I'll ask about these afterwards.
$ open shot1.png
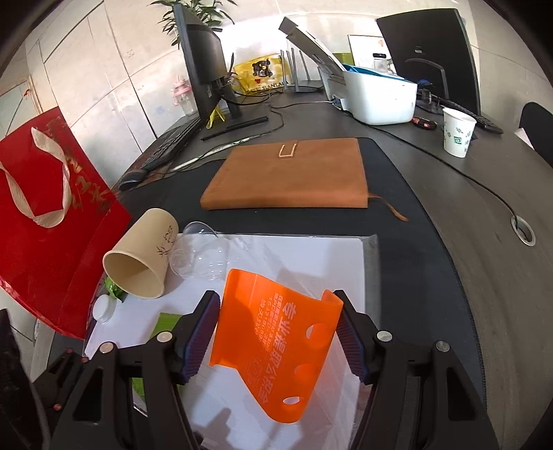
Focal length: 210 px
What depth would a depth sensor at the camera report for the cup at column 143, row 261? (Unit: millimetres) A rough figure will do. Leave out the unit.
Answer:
164
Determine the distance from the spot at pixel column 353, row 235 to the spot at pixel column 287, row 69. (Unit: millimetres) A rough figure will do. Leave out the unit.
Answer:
1131
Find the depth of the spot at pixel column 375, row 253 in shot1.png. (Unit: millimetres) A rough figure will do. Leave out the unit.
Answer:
180
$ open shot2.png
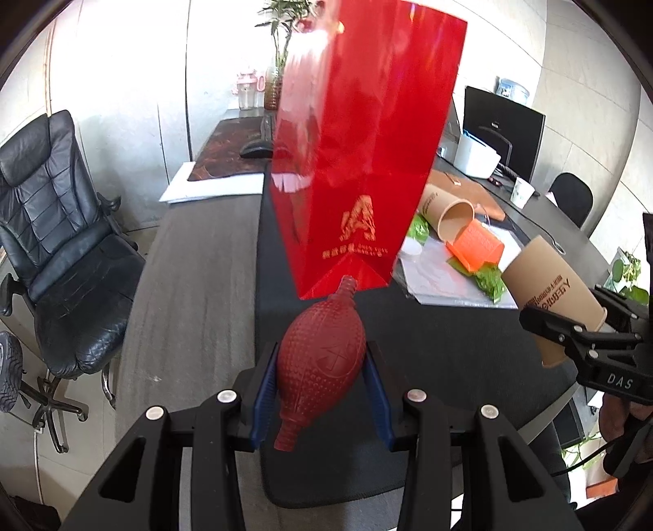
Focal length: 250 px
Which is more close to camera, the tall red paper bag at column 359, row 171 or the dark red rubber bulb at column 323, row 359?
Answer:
dark red rubber bulb
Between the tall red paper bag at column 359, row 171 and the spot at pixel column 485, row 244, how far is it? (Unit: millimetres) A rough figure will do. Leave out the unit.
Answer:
229
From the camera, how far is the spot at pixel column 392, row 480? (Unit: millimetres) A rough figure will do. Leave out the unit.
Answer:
146
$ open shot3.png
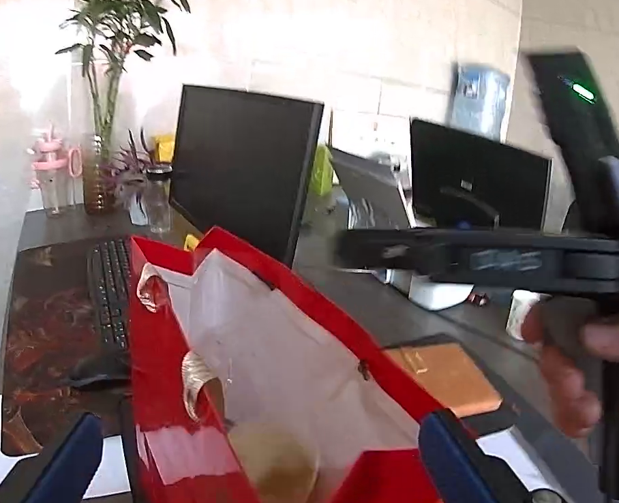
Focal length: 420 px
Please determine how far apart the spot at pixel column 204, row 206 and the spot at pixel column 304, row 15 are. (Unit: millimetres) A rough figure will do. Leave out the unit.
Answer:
975
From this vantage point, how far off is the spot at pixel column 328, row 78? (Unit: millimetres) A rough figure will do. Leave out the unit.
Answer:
1541
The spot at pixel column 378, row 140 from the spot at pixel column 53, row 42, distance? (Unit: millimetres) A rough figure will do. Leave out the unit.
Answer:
1311
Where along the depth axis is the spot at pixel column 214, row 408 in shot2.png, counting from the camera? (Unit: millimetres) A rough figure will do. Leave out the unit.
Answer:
67
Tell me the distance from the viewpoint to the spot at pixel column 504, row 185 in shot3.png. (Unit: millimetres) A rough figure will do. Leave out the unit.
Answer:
974
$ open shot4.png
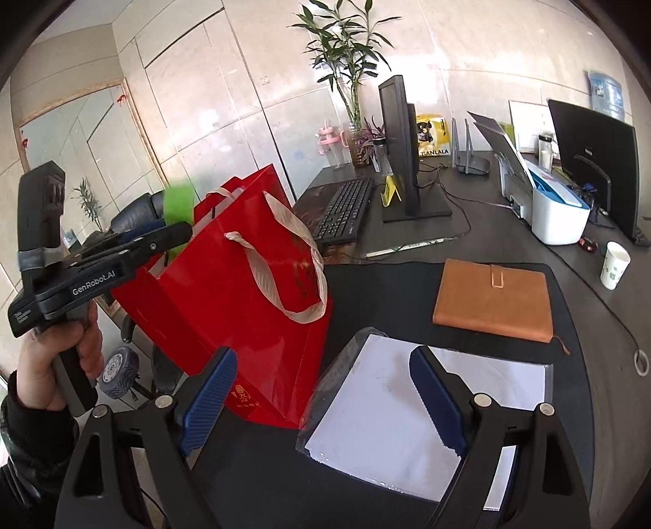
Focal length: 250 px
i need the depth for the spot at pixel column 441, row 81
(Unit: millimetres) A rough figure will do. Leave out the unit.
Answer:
844
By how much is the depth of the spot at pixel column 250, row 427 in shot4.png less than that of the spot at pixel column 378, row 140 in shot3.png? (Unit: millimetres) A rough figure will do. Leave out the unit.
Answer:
1427
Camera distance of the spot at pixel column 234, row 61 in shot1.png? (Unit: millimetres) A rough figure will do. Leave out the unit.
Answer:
888
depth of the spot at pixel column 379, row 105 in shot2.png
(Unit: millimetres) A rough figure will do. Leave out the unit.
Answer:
136
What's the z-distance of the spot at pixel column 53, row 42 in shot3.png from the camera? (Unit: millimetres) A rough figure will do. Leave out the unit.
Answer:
975
